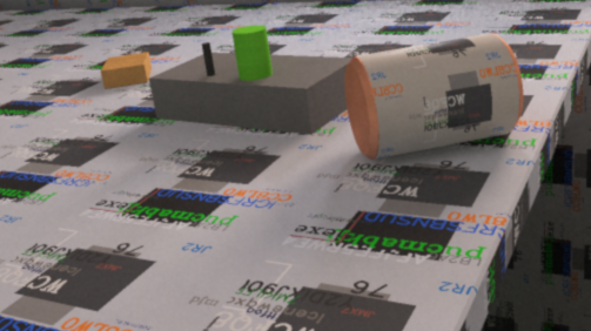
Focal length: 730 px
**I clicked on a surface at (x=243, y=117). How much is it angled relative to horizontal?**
90°.

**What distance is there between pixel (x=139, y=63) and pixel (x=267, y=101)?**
250 mm.

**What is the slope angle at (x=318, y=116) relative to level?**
90°.

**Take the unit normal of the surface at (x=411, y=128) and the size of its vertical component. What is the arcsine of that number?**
12°.

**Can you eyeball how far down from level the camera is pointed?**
23°.

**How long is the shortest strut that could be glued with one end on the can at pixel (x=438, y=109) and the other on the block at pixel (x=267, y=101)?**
39 mm.

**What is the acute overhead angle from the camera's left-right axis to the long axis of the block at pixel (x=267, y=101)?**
32°.

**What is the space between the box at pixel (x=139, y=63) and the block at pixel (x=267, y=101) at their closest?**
95 mm.

